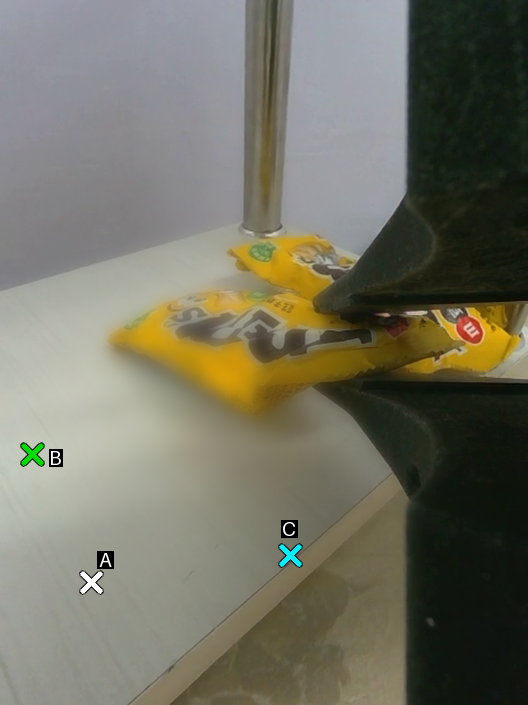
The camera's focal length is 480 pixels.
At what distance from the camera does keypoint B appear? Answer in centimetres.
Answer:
15.3 cm
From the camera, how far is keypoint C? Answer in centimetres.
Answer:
12.7 cm
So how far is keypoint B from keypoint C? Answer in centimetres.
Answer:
8.7 cm
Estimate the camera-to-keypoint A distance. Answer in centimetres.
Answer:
12.0 cm
